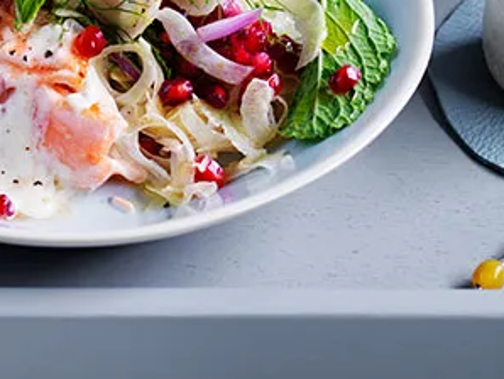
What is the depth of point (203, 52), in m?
0.87
